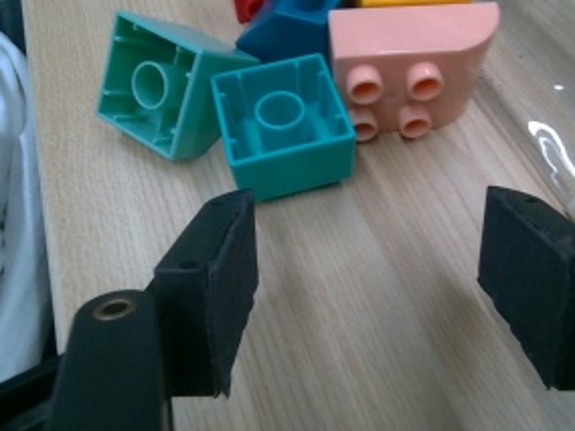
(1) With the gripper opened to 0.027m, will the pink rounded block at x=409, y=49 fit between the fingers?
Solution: no
